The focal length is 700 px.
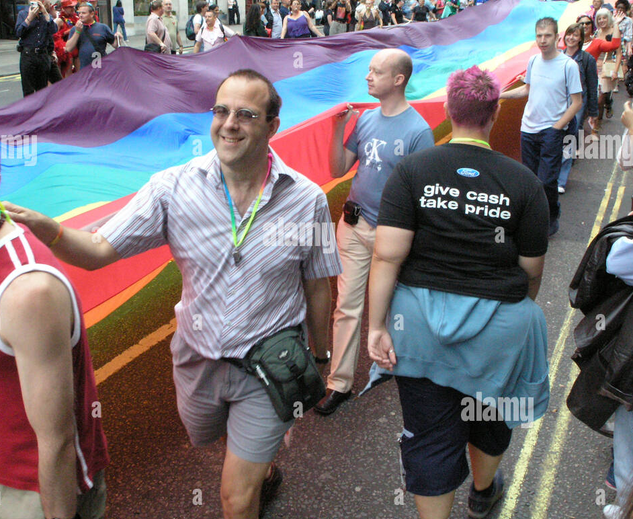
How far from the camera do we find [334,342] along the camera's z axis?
176 inches

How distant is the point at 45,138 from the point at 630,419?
4.78 m

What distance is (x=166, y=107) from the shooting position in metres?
6.96

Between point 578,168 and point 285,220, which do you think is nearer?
point 285,220

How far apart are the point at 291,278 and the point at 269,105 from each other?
2.25ft

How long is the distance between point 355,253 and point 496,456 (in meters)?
1.64

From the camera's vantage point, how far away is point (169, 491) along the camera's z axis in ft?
11.8

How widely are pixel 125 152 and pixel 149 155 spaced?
0.63 ft

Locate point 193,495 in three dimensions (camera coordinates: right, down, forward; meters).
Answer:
(-0.63, 1.21, 3.58)

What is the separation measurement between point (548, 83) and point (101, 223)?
18.3 feet

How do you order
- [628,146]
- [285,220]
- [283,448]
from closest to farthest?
[285,220]
[283,448]
[628,146]

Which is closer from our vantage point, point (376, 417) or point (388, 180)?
point (388, 180)

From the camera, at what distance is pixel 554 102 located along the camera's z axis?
7561 mm

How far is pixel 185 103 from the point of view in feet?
23.6

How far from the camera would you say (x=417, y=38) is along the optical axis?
12042 millimetres

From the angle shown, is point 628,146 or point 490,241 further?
point 628,146

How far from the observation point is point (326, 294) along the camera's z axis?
120 inches

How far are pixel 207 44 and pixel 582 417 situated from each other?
14992mm

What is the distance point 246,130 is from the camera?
264 cm

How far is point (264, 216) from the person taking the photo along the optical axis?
2728mm

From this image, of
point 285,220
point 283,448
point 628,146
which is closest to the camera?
point 285,220

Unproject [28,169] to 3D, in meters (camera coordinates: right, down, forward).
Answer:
(-2.06, -0.64, 4.99)

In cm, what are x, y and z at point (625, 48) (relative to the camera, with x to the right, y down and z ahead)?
(757, -517, 1750)
